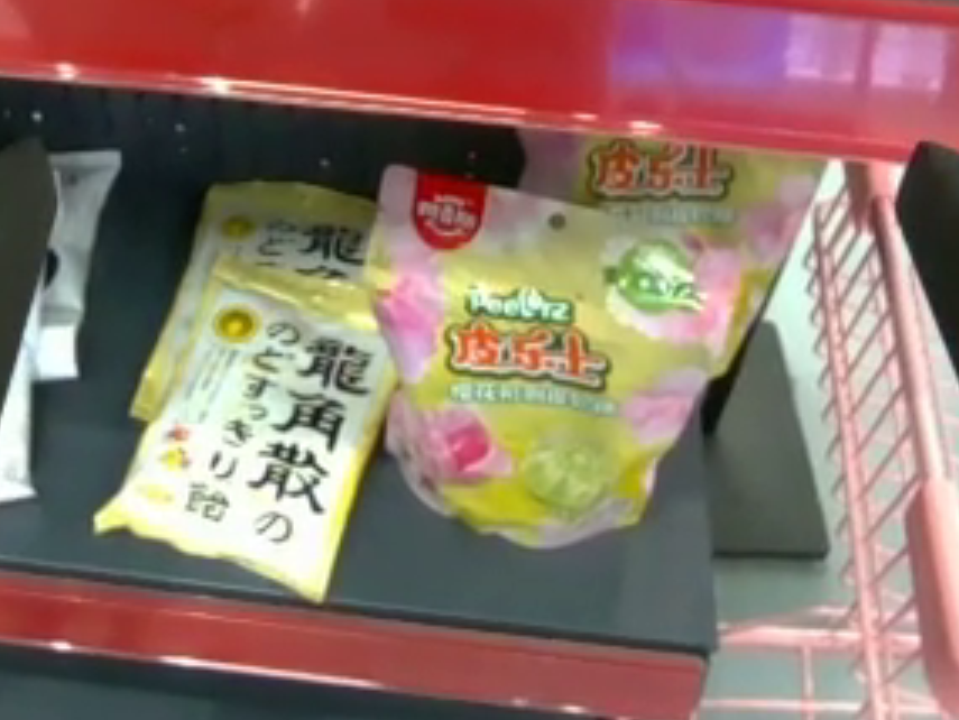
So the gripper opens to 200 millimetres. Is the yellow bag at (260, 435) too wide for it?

Nope

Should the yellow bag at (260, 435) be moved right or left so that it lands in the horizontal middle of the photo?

right

